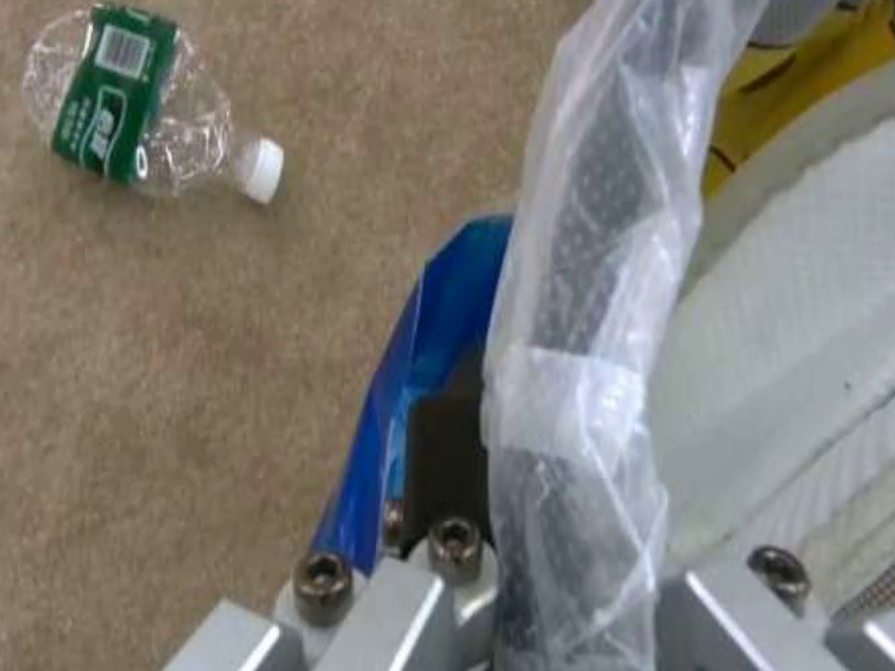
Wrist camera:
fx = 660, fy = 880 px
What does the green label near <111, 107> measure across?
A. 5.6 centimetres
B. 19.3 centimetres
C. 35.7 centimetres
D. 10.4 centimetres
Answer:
A. 5.6 centimetres
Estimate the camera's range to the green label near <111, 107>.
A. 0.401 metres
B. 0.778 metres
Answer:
A. 0.401 metres
